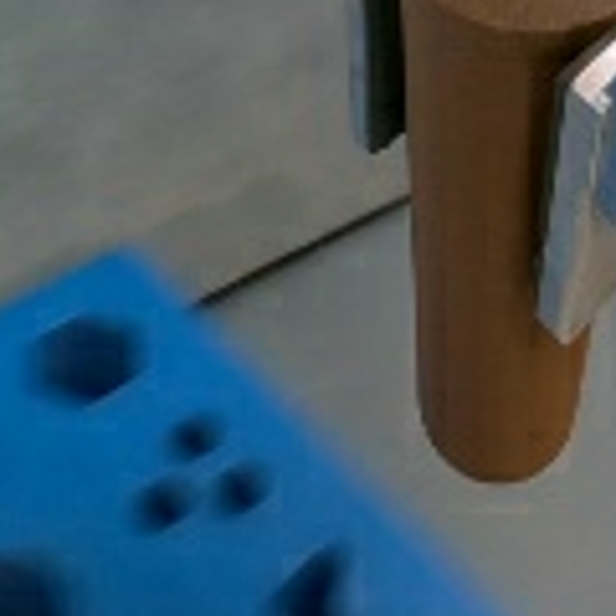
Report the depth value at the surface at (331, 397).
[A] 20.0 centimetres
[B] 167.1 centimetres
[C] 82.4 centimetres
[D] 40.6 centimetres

[D]

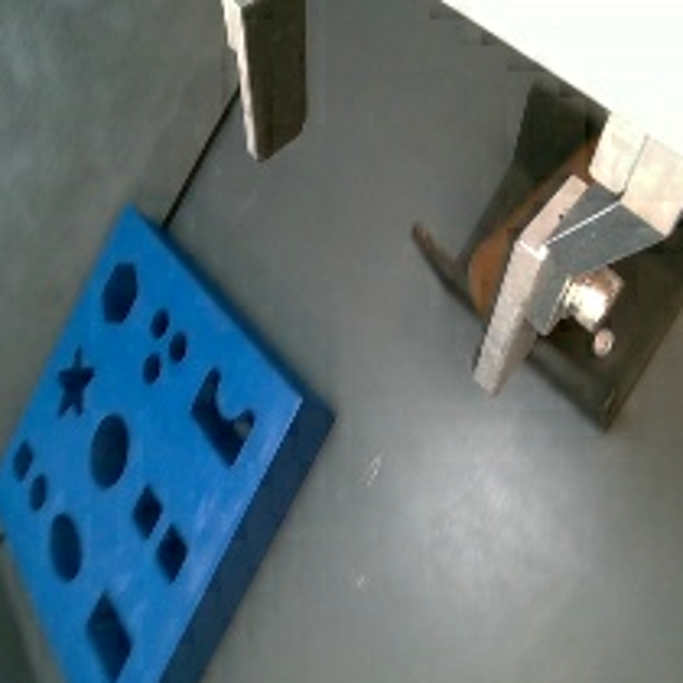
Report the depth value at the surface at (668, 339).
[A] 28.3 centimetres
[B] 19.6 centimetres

[A]

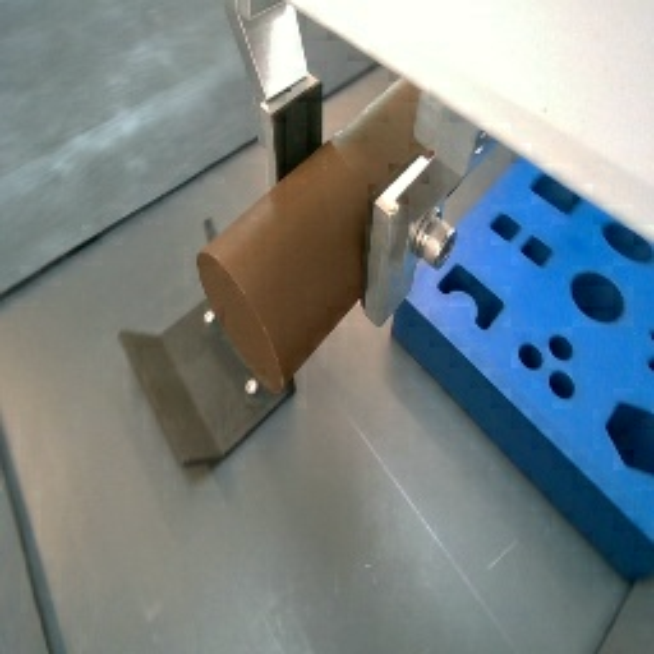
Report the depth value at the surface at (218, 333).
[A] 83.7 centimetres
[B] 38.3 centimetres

[B]

